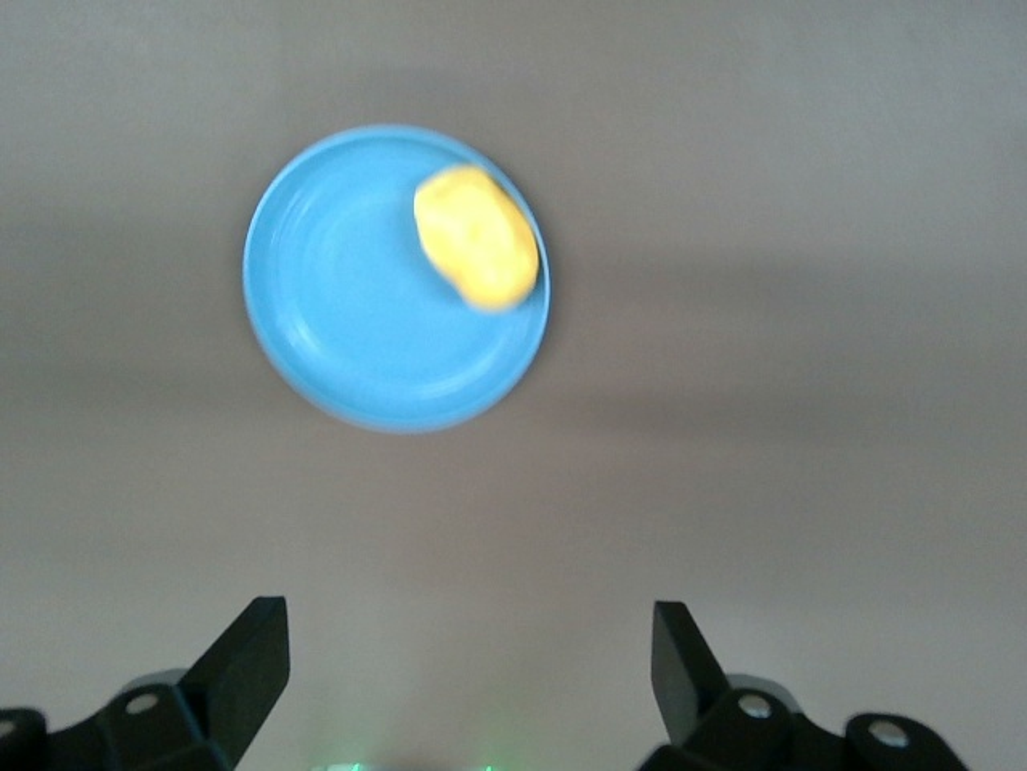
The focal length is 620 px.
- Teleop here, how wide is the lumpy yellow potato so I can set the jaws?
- about 61 mm
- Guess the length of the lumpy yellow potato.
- about 90 mm
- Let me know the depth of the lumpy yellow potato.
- about 365 mm
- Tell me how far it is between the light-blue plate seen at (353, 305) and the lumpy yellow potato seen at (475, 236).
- about 114 mm
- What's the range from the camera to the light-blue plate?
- about 429 mm
